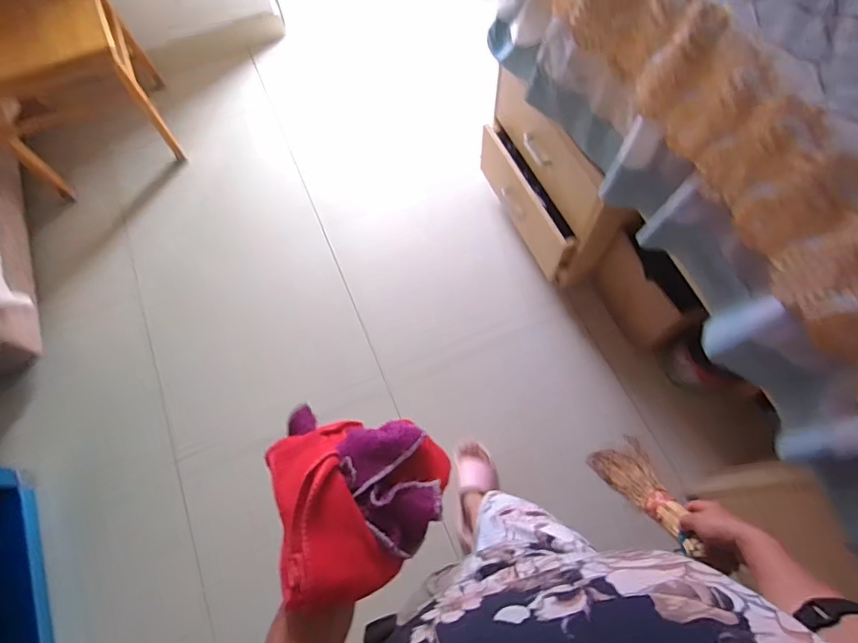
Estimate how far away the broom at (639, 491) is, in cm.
79.4
